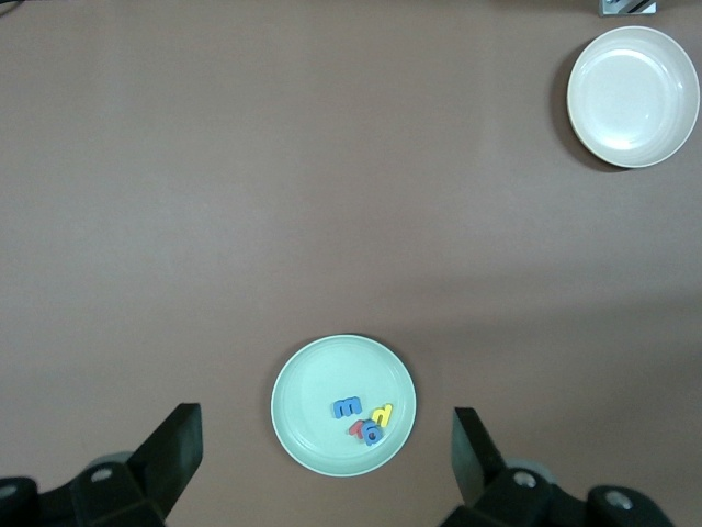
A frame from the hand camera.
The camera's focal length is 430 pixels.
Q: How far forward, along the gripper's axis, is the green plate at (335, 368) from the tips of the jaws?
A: 43.0 centimetres
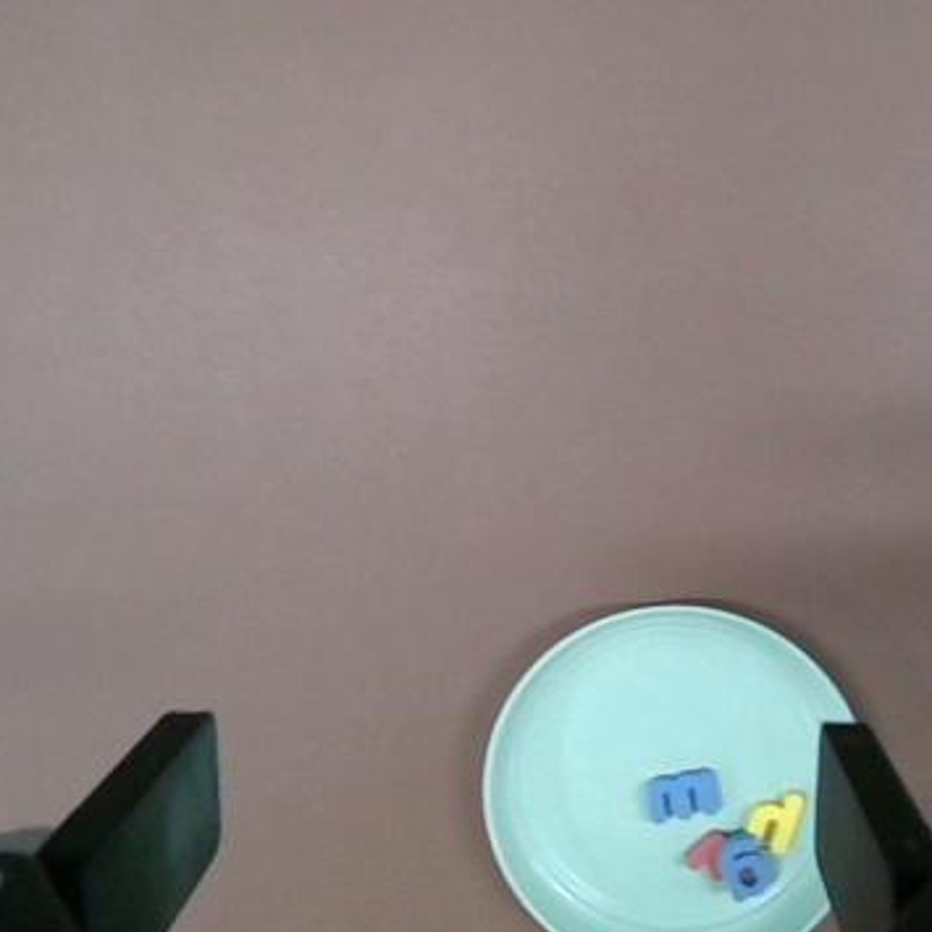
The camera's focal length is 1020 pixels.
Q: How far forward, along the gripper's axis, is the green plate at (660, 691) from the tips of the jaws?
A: 37.4 centimetres
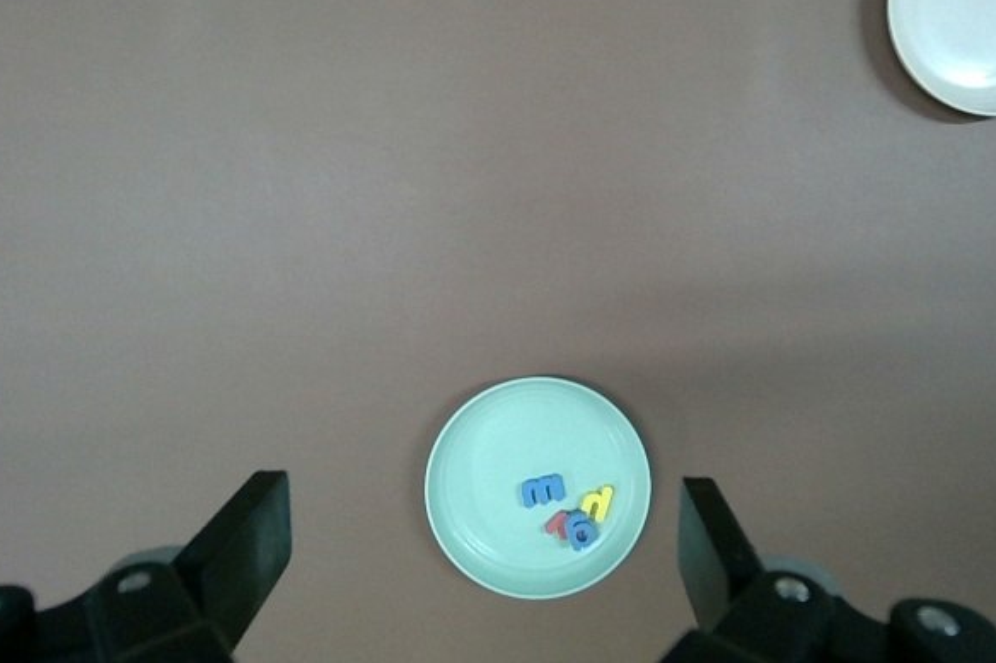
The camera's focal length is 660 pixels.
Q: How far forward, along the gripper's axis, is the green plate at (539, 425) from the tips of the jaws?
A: 43.0 centimetres
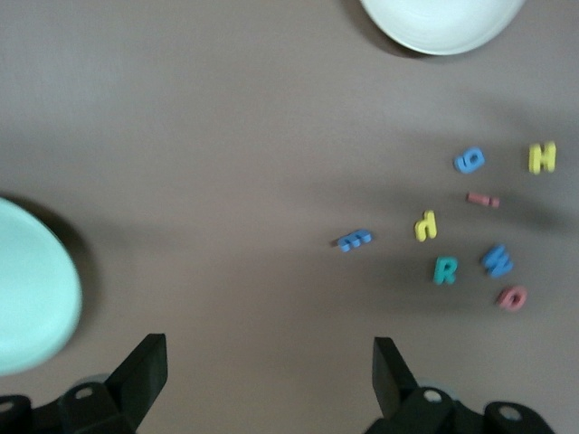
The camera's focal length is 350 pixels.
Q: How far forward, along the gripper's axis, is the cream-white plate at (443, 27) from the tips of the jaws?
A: 23.4 centimetres
